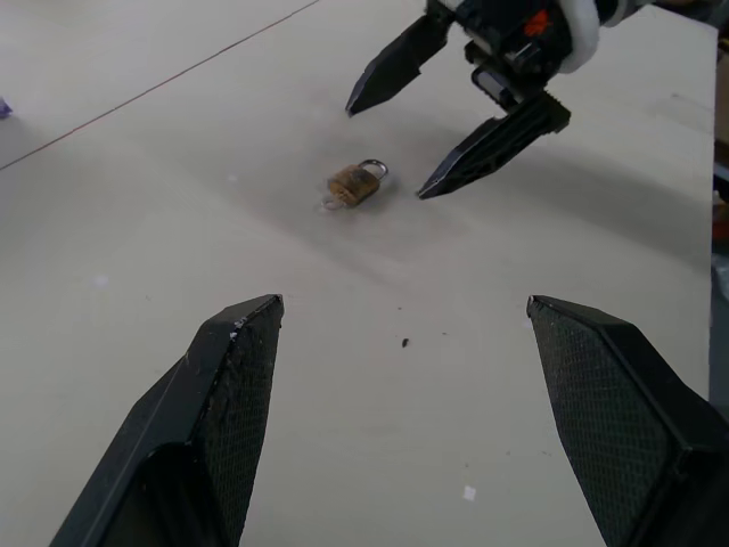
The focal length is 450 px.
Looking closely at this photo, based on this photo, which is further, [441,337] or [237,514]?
[441,337]

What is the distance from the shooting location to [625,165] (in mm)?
302

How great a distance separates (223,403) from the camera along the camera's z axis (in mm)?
66

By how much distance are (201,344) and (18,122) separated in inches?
9.92

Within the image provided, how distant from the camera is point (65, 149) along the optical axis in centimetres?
23.4

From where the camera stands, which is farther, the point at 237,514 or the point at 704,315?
the point at 704,315

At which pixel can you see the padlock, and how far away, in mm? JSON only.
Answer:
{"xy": [357, 181], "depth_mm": 241}

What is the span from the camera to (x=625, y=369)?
0.067 metres

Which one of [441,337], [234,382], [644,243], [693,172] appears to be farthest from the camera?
[693,172]

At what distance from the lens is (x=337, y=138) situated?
26.5 centimetres

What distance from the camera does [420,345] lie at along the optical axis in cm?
19.1

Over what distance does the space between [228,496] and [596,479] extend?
2.35 inches

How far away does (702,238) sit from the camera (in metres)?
0.271

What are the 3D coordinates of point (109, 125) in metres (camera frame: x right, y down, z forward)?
(-0.143, -0.084, 0.248)

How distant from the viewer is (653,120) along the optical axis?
0.351 metres

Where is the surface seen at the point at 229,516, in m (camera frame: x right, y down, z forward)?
(-0.021, 0.037, 0.068)

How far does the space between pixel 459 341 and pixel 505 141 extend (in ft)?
0.311

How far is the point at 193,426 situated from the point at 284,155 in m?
0.211
